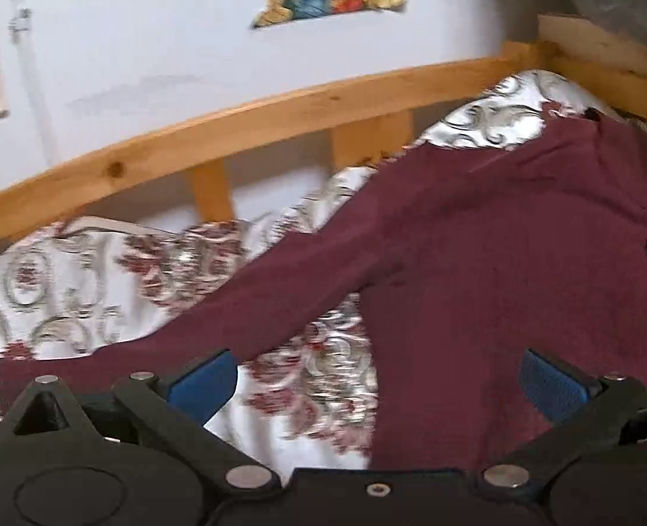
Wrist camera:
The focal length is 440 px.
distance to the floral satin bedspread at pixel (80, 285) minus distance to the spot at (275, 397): 8.6 cm
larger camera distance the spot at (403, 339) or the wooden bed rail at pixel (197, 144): The wooden bed rail at pixel (197, 144)
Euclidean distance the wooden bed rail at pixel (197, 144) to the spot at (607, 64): 59.0 cm
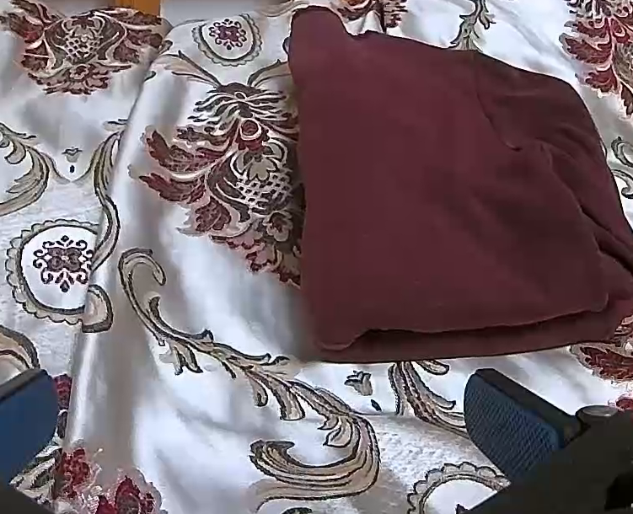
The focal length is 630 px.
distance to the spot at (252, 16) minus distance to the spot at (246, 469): 32.3 cm
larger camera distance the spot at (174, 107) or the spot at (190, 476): The spot at (174, 107)
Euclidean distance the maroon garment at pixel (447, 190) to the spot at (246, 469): 23.4 cm
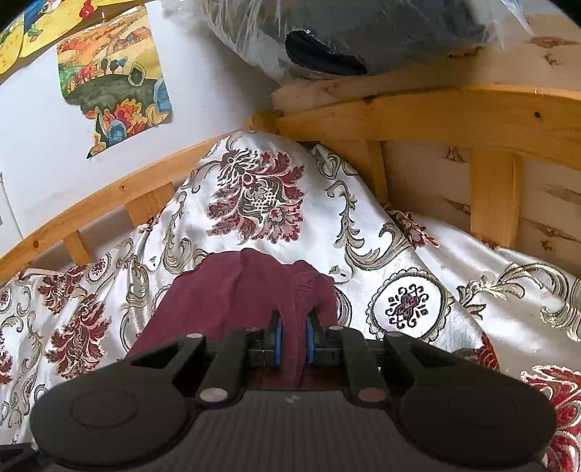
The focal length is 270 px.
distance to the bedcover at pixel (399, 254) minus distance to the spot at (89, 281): -21.1 cm
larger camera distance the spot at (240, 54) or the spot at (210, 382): The spot at (240, 54)
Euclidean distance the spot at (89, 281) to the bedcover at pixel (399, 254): 56.0 cm
